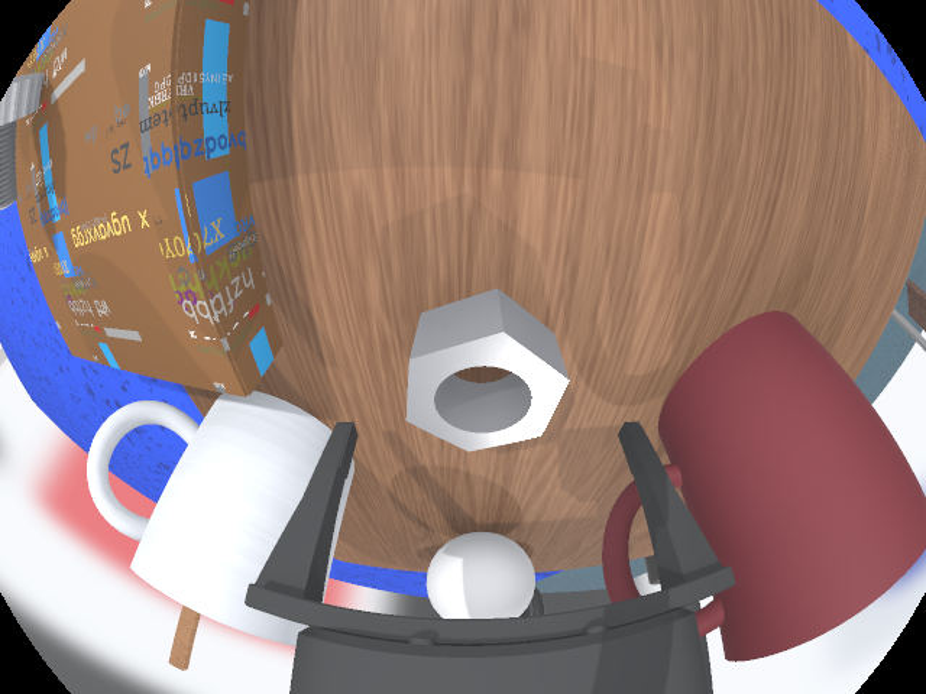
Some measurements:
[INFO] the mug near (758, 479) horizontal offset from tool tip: right: 7.2 cm
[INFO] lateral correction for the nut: left: 0.5 cm
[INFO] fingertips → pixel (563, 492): 8.3 cm
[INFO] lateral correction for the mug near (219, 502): left
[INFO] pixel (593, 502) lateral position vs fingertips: right: 6.5 cm
